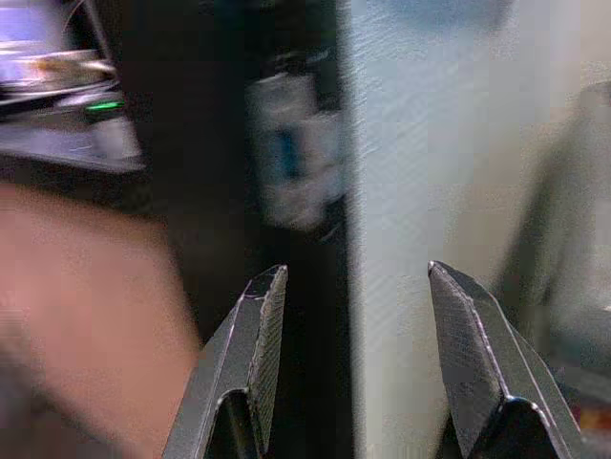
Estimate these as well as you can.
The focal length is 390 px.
Q: Figure out whether the spot at 447,370 or the spot at 190,401 is nearer the camera.
A: spot at 190,401
Q: Length of the straight line joining the spot at 232,361 and the spot at 447,370 in inches? Just the number.
A: 2.0
Q: i need the depth for the spot at 496,428
Use inches. Just the number.
A: 2.7
Q: Give the depth of the spot at 232,361 relative to the camera. Use inches. Just the number.
A: 2.9
